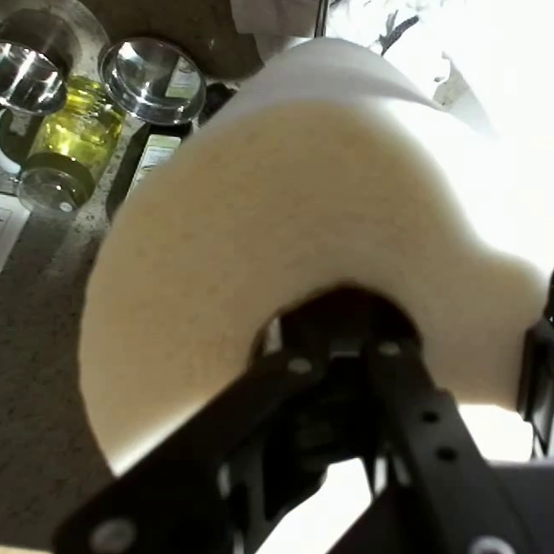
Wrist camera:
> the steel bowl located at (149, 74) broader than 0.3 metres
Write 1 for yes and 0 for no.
0
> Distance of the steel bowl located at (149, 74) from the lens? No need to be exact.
Approximately 78 centimetres
